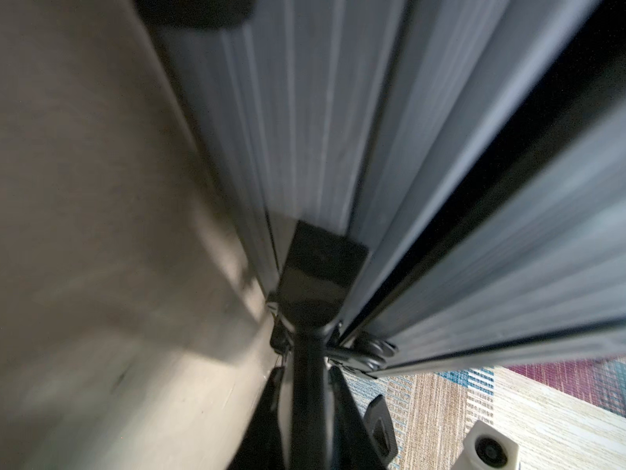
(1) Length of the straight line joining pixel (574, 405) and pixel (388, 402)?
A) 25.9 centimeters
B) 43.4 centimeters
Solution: B)
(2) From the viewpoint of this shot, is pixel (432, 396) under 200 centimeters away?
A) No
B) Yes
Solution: B)
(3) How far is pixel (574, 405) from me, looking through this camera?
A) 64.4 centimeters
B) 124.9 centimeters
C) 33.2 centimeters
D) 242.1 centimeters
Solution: A)
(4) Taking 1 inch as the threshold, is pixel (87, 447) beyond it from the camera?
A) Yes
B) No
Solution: A)
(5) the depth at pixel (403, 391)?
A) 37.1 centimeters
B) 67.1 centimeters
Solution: B)
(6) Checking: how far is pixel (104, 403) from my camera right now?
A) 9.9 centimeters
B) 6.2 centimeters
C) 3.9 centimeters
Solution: B)
